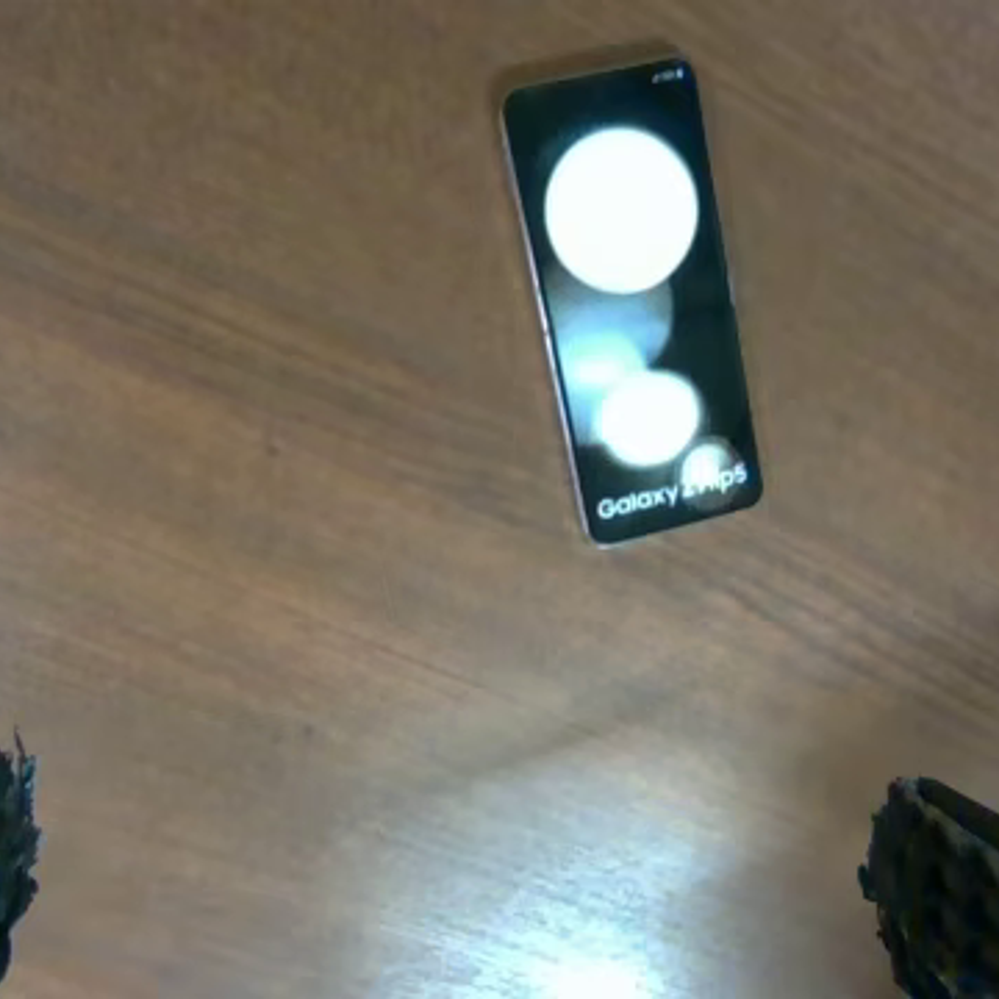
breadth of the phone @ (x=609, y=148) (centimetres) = 7.1
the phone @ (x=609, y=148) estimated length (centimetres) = 16.4
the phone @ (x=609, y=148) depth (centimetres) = 31.6
